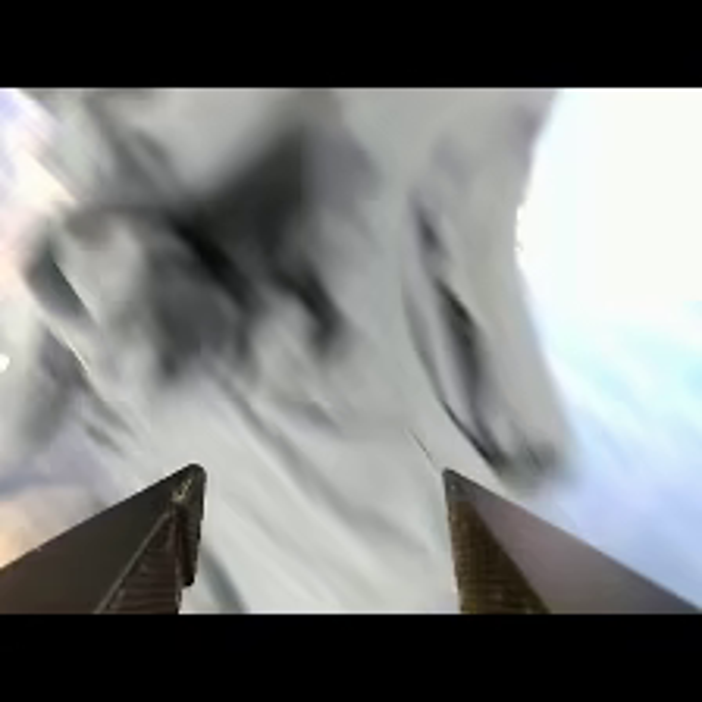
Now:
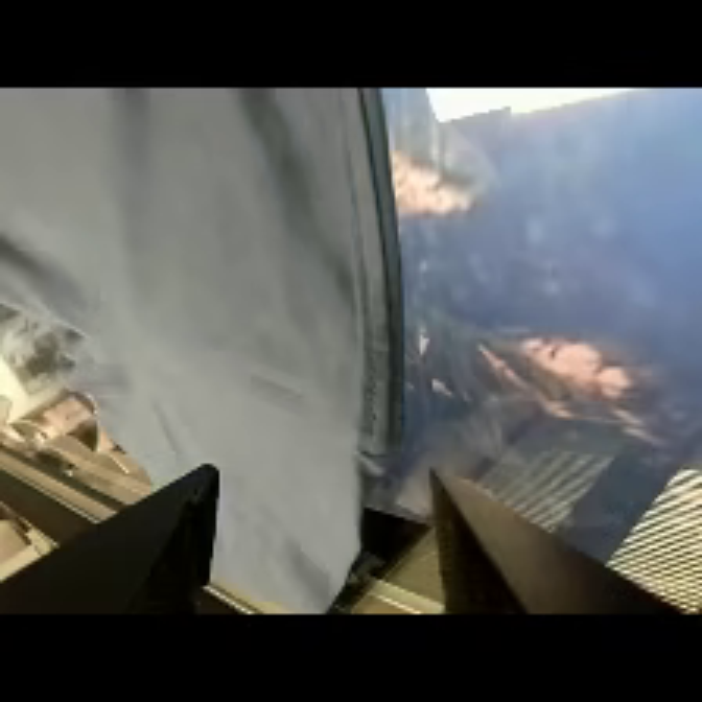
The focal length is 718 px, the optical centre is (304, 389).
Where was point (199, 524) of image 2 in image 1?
on the gripper
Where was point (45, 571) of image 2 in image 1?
on the gripper
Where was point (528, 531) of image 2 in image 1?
on the gripper
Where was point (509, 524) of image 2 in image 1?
on the gripper
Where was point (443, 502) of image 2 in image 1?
on the gripper
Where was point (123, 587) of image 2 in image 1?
on the gripper
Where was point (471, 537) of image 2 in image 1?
on the gripper
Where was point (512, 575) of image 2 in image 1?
on the gripper
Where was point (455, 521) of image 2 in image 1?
on the gripper
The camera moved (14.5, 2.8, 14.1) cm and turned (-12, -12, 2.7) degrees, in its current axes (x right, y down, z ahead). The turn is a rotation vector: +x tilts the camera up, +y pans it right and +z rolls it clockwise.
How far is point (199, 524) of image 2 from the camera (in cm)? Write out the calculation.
In image 1: it moves with the camera, so can't triangulate
Estimated depth ≈ 17.8 cm
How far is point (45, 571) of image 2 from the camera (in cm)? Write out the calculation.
In image 1: it moves with the camera, so can't triangulate
Estimated depth ≈ 13.1 cm
